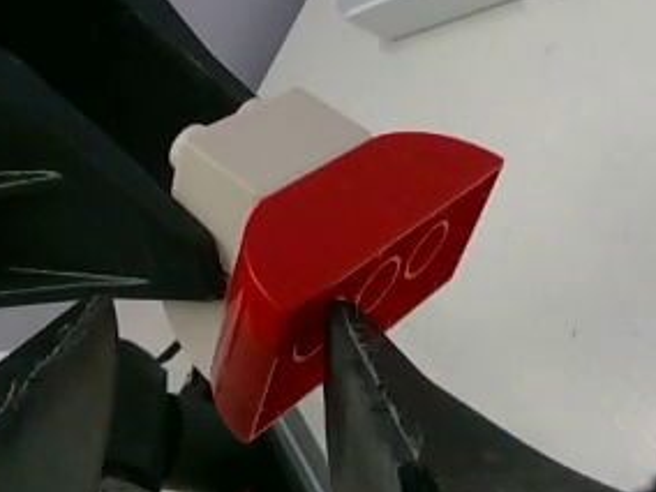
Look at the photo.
the surface at x=234, y=370 depth (from camera) (millimeters): 144
the red lego at x=349, y=257 depth (from camera) (millimeters): 141
viewer distance to the surface at x=179, y=183 (millimeters): 156
sensor-to-surface at x=28, y=158 distance (millimeters): 161
farther from camera (the surface at x=631, y=72 vs the surface at x=206, y=151): surface at x=631, y=72
the surface at x=241, y=10 distance to camera (millimeters): 781
the red lego at x=349, y=257 to the surface at x=241, y=10 straight line (millimeters): 678
